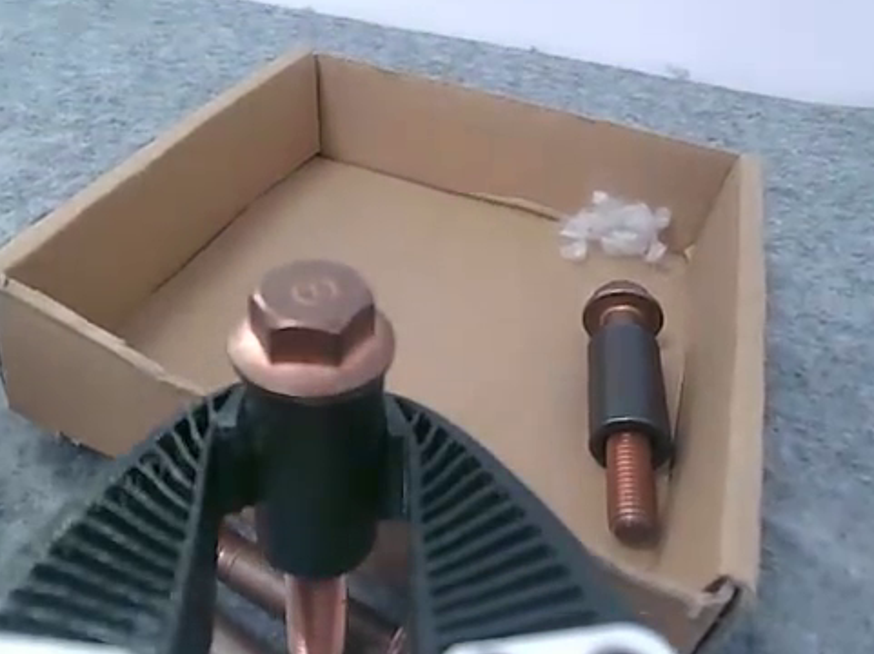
Compared to 4 cm, is the copper hex-head bolt at x=629, y=431 wider? Return JSON.
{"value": false}
which one is more distant the copper hex-head bolt at x=629, y=431 or the cardboard box
Return JSON.
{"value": "cardboard box"}
